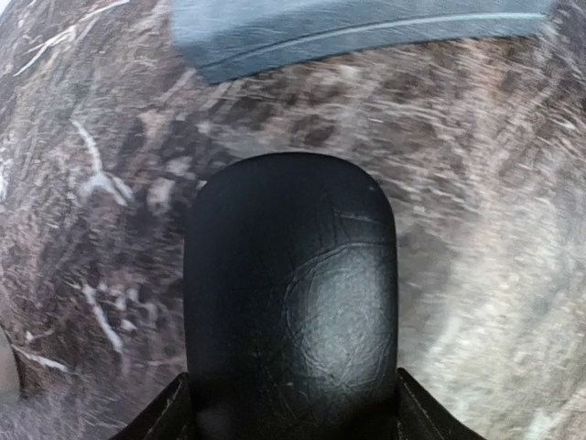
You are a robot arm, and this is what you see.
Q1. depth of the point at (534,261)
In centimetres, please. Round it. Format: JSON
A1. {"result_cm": 9}

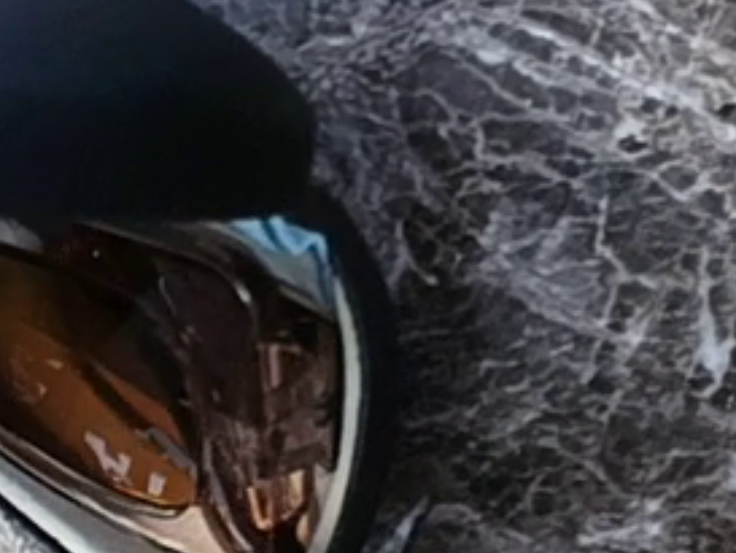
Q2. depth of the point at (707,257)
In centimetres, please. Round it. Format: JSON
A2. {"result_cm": 9}

